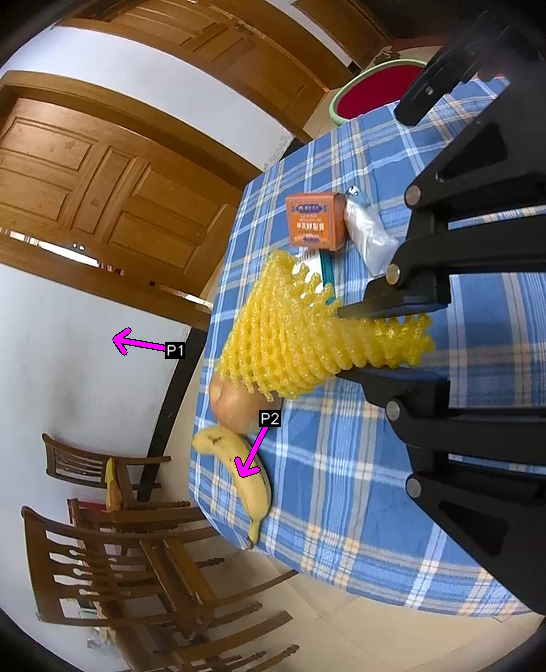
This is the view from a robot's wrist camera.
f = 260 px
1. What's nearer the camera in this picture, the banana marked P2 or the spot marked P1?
banana marked P2
